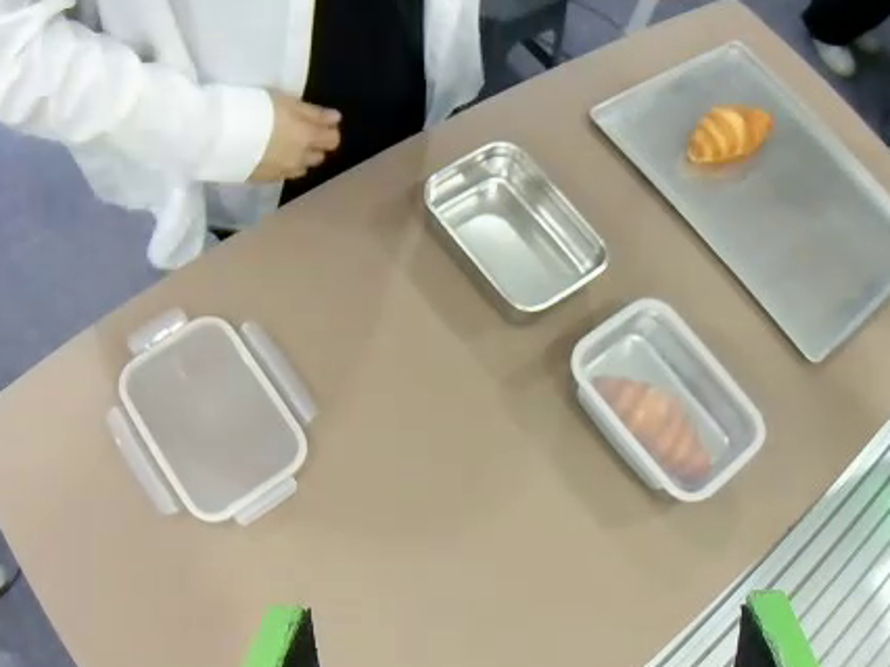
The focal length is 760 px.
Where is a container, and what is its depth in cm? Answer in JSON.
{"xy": [502, 218], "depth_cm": 81.1}
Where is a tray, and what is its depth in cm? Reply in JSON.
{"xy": [794, 218], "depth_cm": 90.0}
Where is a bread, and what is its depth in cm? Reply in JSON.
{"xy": [730, 134], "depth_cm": 86.7}
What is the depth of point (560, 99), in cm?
88.5
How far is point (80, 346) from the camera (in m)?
0.675
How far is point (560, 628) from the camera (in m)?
0.687
